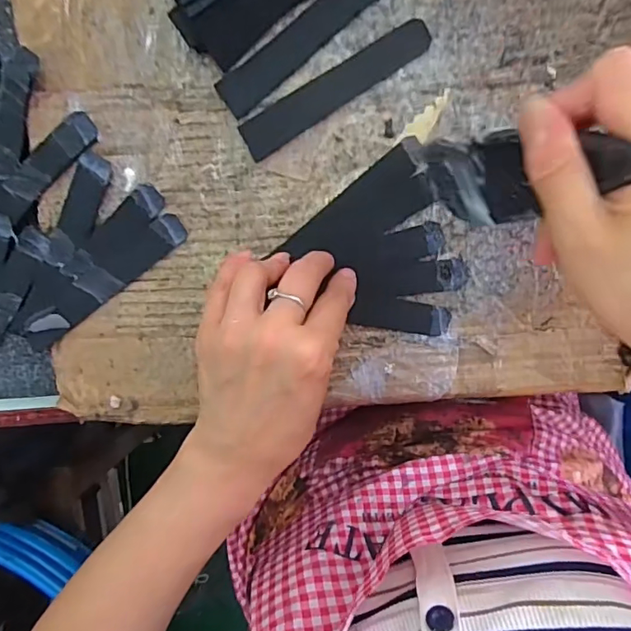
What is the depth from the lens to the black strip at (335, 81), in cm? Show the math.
Edge pixels: (246, 146), (427, 27)
Physical span parallel to the image plane: about 12.4 cm
Span in the image = sqrt((427 - 246)^2 + (146 - 27)^2) = 217 px
Focal length: about 510 px
Depth = focal length * physical span / span in the image = 510 * 12.4 / 217 = 29.1 cm
